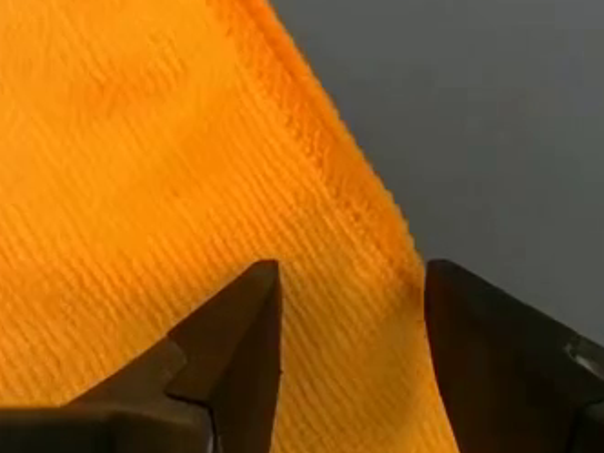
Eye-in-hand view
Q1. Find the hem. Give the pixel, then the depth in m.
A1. <339, 168>, 0.120 meters

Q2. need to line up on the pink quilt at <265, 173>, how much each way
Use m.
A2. Not found.

